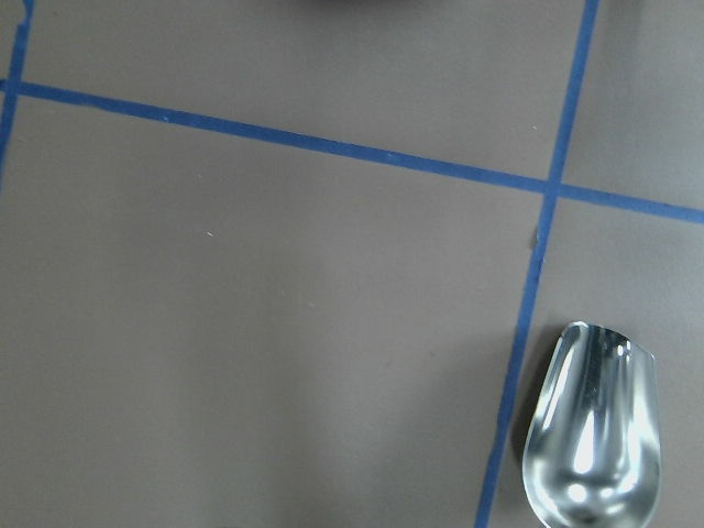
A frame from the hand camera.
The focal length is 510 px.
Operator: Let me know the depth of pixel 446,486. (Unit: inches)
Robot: 15.1 in
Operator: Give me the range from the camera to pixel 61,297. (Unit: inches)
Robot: 14.6 in
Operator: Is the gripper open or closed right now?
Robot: Can't tell; no gripper fingers are clearly visible.
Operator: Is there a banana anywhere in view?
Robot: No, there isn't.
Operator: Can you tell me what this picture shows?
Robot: A shiny, curved metal object lies on a plain grey-brown surface marked with blue lines, with a dark shape partly visible at the top edge.
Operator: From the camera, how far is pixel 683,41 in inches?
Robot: 14.6 in
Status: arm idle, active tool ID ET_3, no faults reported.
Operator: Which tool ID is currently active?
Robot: ET_3
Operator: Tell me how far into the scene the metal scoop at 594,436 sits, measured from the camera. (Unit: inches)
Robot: 14.2 in
